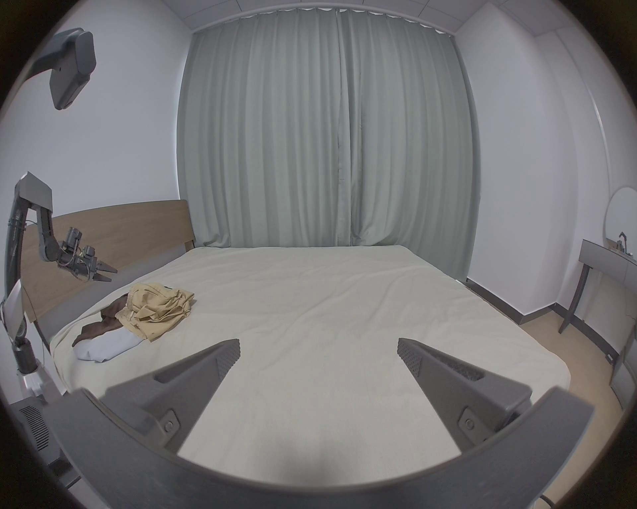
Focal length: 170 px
[request] Find the depth of the spot at (318, 155). Tell me briefly.
[reply] Along the camera's viewing axis, the spot at (318, 155) is 126.0 cm out.
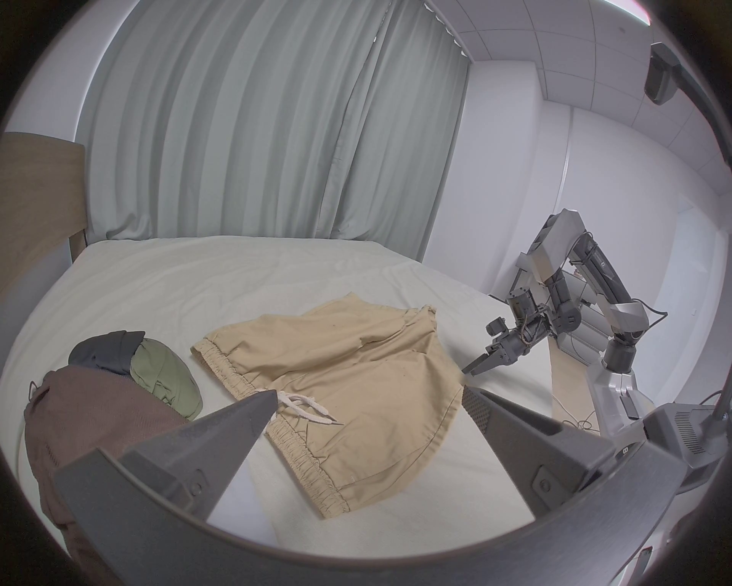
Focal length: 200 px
[request] Find the depth of the spot at (321, 153). Tell me briefly.
[reply] Along the camera's viewing axis, the spot at (321, 153) is 109.6 cm out.
